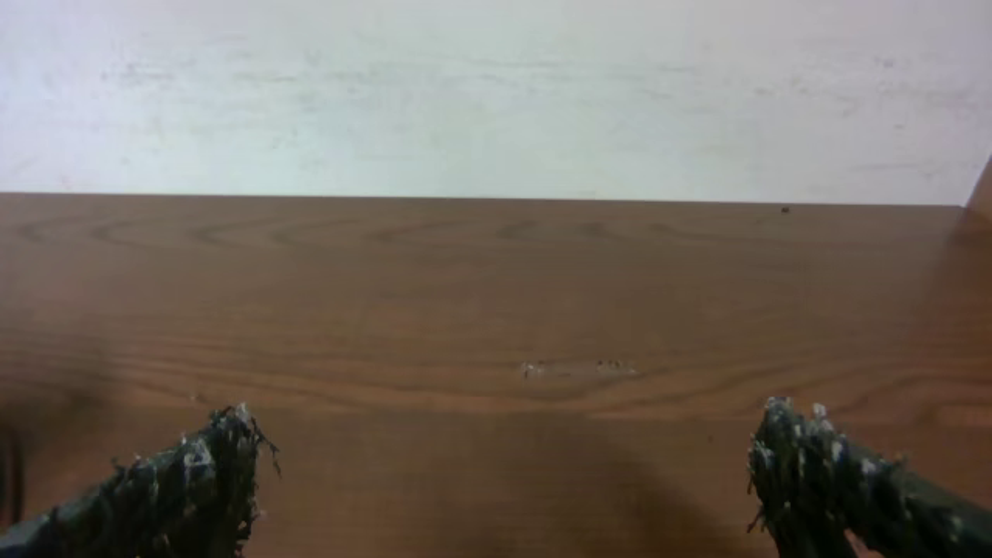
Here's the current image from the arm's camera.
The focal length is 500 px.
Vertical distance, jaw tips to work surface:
16.6 centimeters
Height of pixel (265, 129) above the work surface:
8.2 centimeters
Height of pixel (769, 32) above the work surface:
18.8 centimeters
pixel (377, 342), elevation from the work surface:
0.0 centimeters
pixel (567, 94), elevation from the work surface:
12.3 centimeters
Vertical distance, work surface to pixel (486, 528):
0.0 centimeters
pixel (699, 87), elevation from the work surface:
13.3 centimeters
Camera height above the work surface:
24.6 centimeters
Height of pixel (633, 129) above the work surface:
8.6 centimeters
